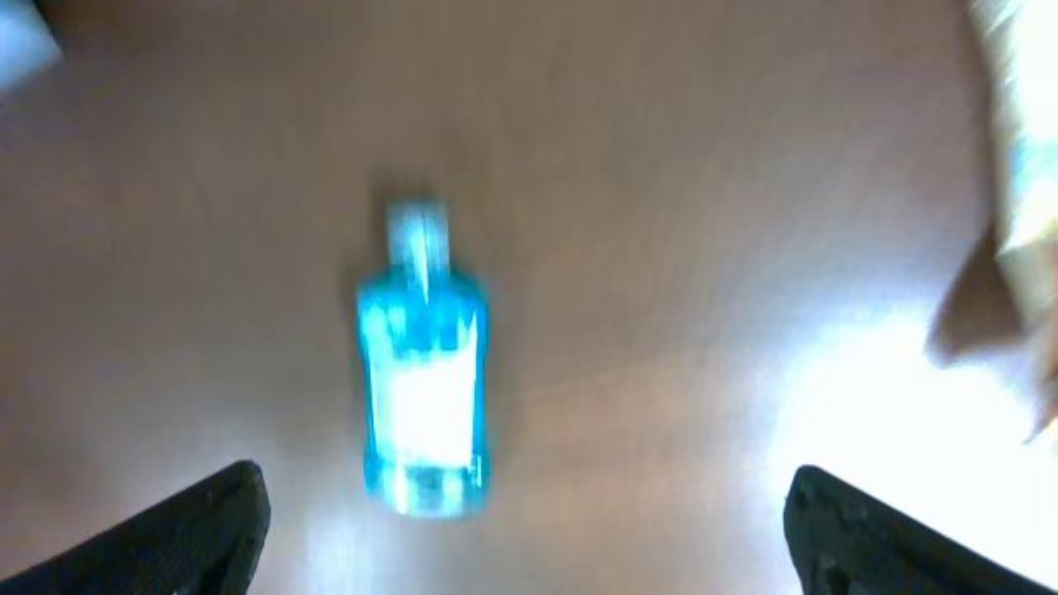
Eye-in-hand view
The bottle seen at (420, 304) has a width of 7 cm.
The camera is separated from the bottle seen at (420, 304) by 31 cm.
